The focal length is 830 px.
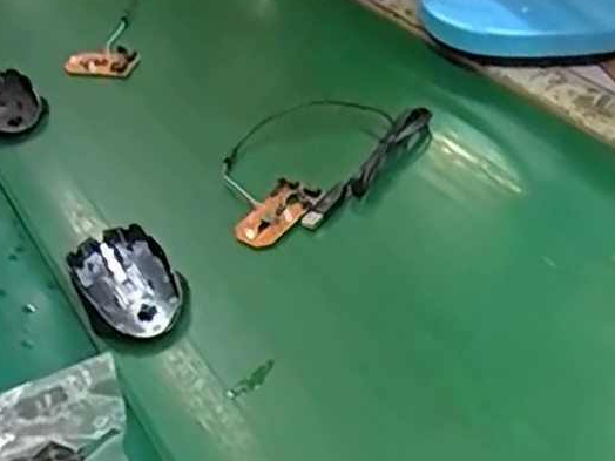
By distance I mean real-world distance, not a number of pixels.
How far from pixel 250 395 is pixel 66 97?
41.2 cm

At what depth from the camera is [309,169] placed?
692 millimetres

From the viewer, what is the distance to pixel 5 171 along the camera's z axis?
0.708 meters

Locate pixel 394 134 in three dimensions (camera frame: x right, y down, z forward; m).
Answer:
(0.068, -0.075, 0.647)

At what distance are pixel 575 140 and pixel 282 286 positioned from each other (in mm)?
407

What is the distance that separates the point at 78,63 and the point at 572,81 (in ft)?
1.522

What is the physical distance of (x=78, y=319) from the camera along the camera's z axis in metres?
0.551

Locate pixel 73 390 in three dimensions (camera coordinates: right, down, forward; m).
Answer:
(-0.138, 0.094, 0.490)

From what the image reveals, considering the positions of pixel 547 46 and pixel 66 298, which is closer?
pixel 66 298

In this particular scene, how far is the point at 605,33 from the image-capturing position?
2.313 feet

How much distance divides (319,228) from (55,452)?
0.782 feet

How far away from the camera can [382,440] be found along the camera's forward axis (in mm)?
513

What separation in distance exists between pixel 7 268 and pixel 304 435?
9.95 inches

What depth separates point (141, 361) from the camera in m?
0.519

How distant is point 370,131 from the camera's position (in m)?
0.705

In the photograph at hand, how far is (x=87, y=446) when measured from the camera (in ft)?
1.500

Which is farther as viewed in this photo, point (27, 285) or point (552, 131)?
point (552, 131)

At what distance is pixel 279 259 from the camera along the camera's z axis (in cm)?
58.0

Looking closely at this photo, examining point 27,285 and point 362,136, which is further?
point 362,136

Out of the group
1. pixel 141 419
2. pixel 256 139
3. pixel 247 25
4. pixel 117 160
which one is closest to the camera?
pixel 141 419

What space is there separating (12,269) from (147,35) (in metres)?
0.416

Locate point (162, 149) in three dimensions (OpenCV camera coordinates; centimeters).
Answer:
(-14.5, -8.1, 83.8)

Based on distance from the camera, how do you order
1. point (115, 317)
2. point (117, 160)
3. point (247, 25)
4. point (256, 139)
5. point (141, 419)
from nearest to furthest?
point (141, 419) < point (115, 317) < point (256, 139) < point (117, 160) < point (247, 25)
